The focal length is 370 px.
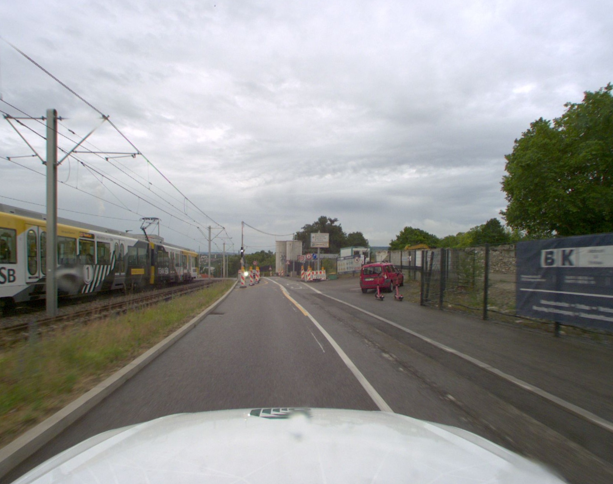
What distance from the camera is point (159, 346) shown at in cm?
659

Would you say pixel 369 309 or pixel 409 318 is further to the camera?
pixel 369 309

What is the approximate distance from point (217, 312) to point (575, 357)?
9.81 meters

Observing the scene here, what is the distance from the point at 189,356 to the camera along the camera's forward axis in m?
6.38

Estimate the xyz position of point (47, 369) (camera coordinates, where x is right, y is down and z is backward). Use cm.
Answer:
(-328, 159, -437)

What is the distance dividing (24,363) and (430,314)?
1054cm

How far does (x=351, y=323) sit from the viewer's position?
10302mm

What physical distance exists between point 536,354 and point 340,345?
3.32 metres

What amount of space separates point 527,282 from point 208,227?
148 feet

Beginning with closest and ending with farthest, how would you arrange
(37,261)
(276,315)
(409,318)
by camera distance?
(409,318), (276,315), (37,261)

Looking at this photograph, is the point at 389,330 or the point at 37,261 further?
the point at 37,261

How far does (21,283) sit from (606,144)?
15.4 m

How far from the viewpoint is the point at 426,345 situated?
7.35 metres

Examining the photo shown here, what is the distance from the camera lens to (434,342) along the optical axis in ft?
24.5

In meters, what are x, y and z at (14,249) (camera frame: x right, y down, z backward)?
(-10.14, 0.24, -12.14)

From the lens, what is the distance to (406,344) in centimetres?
761

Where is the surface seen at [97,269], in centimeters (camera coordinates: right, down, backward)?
(-1040, 136, -1763)

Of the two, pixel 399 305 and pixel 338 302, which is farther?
pixel 338 302

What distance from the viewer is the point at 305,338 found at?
8028 millimetres

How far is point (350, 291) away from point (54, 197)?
55.6 ft

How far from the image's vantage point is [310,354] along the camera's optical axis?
261 inches

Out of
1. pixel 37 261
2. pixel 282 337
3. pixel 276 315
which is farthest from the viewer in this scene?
pixel 37 261

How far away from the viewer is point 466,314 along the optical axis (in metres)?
11.7
